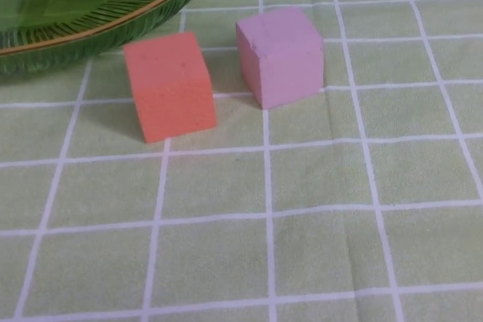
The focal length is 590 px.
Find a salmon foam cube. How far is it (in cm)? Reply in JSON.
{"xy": [170, 84], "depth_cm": 27.0}
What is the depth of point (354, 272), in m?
0.240
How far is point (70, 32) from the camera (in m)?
0.350
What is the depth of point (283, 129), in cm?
29.7
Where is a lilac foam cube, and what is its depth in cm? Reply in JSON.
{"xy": [280, 55], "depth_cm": 28.7}
